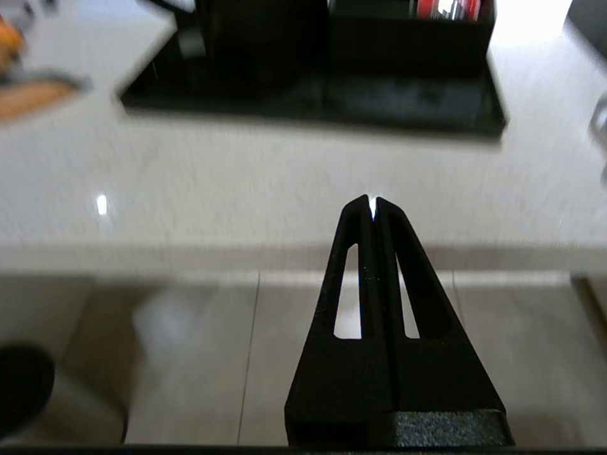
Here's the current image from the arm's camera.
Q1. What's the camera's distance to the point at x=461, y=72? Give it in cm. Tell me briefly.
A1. The distance between the lens and the point at x=461, y=72 is 42.6 cm.

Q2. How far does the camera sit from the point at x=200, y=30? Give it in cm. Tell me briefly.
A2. The camera is separated from the point at x=200, y=30 by 46.1 cm.

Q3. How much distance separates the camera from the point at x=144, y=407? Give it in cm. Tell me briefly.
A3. Seen from the camera, the point at x=144, y=407 lies at a depth of 109.5 cm.

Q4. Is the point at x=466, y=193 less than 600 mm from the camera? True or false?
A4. true

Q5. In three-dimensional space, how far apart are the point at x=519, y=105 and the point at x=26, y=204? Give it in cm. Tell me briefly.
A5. The estimated distance from the point at x=26, y=204 to the point at x=519, y=105 is 44.8 cm.

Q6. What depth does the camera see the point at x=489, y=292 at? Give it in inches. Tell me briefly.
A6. The point at x=489, y=292 sits 47.1 in from the camera.

